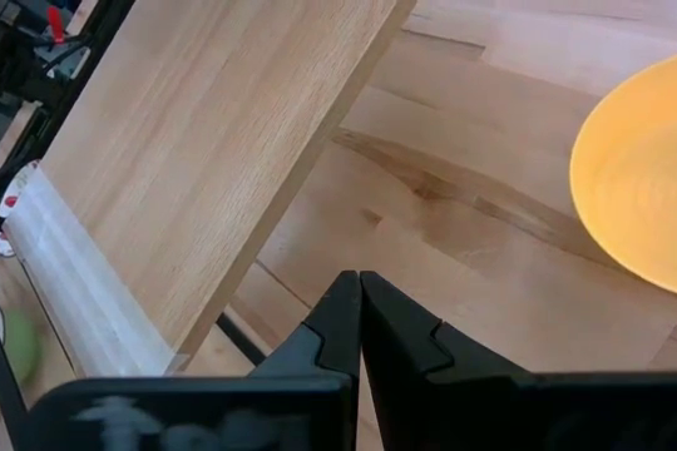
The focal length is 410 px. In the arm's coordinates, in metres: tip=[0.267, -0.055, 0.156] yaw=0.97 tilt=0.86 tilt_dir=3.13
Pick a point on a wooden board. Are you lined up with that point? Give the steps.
Wooden board: pixel (227, 80)
Going straight down, the gripper lands at: (497, 332)
Error right in the image ≈ -0.080 m
Error up in the image ≈ 0.113 m
Image right, in the arm's axes = (cos(yaw), sin(yaw)) = (cos(0.97), sin(0.97)) = (0.565, 0.825)
Image up, in the arm's axes = (-sin(yaw), cos(yaw)) = (-0.825, 0.565)
Move = error right × image right + error up × image up = -0.080 × (0.565, 0.825) + 0.113 × (-0.825, 0.565) = (-0.138, -0.002) m
New position = tip + move = (0.267, -0.055) + (-0.138, -0.002) = (0.129, -0.057) m
Distance to move = √((-0.138)² + (-0.002)²) = 0.138 m
Lined up (within 0.02 m)? 0.138 ≥ 0.02, so no
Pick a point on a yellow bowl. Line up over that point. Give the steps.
Yellow bowl: pixel (651, 152)
Going straight down, the gripper lands at: (497, 332)
Error right in the image ≈ 0.093 m
Error up in the image ≈ 0.091 m
Image right, in the arm's axes = (cos(yaw), sin(yaw)) = (cos(0.97), sin(0.97)) = (0.565, 0.825)
Image up, in the arm's axes = (-sin(yaw), cos(yaw)) = (-0.825, 0.565)
Move = error right × image right + error up × image up = 0.093 × (0.565, 0.825) + 0.091 × (-0.825, 0.565) = (-0.023, 0.128) m
New position = tip + move = (0.267, -0.055) + (-0.023, 0.128) = (0.244, 0.073) m
Distance to move = √((-0.023)² + 0.128²) = 0.130 m
Already lined up (within 0.02 m)? 0.130 ≥ 0.02, so no
